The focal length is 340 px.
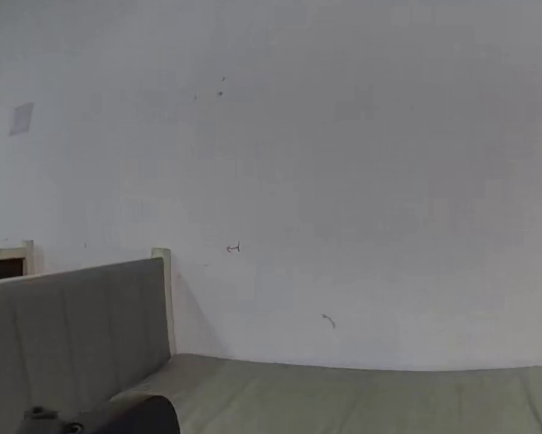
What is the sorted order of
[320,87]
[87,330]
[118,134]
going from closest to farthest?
[87,330] → [320,87] → [118,134]

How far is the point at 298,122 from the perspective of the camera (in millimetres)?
1118

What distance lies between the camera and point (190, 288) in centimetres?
122.7

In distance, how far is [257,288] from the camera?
114.8 cm

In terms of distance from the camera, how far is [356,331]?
104.3cm

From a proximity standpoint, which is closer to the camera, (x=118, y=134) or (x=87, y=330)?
(x=87, y=330)

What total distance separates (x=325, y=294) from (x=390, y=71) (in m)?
0.772

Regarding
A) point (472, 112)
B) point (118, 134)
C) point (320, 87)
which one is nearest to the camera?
point (472, 112)

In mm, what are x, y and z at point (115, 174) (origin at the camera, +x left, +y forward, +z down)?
(645, 1345, -173)

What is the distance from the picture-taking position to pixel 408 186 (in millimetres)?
1005

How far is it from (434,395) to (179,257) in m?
0.962

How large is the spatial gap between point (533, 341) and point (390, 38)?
1.165 metres

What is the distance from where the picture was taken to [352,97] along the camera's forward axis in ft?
3.495

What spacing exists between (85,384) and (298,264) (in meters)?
0.737

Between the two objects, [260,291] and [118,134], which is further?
[118,134]

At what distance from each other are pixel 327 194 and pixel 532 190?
2.240ft

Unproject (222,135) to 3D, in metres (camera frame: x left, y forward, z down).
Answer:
(0.177, 1.200, -0.283)

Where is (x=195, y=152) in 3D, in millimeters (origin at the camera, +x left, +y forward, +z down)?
(280, 1232, -230)

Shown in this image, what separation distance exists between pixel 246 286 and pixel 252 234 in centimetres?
17.9

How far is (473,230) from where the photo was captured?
3.075 feet

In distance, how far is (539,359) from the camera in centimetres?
84.1

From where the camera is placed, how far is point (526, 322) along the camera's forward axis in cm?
86.7
